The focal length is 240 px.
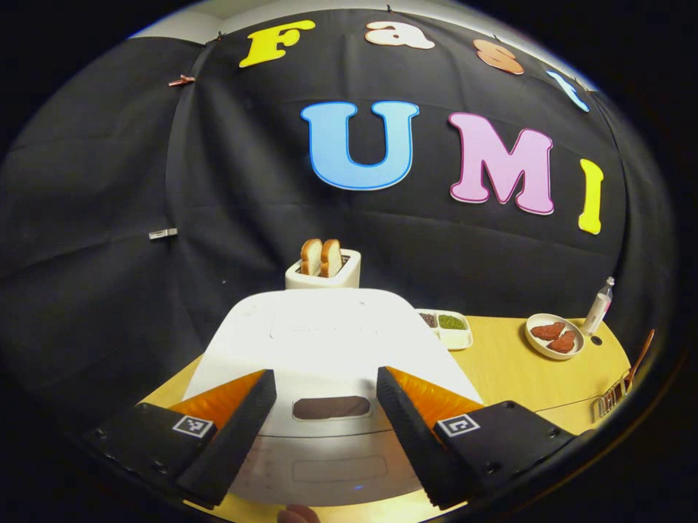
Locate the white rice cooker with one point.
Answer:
(321, 341)

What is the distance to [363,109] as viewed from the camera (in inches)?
19.94

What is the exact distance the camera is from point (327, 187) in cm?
60.1

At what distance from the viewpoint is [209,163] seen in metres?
0.598

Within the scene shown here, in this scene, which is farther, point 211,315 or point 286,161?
point 211,315

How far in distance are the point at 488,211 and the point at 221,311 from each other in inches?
38.41

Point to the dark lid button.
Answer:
[332,407]

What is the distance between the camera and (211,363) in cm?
17.2

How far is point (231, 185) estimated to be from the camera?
2.047 ft

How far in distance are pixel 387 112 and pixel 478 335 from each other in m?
0.683

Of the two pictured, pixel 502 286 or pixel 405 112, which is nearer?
pixel 405 112

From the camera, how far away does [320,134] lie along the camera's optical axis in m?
0.546

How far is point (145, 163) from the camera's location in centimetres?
47.9

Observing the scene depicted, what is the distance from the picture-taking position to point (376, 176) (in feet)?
1.874

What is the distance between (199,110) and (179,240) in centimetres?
55.6

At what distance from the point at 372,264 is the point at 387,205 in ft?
0.623

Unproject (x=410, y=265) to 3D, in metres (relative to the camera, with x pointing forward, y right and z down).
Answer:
(0.639, 0.173, 0.012)

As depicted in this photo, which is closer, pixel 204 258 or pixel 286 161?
pixel 286 161

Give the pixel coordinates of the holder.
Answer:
(611, 399)

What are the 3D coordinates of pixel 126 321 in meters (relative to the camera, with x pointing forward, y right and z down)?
(0.469, -0.713, 0.221)
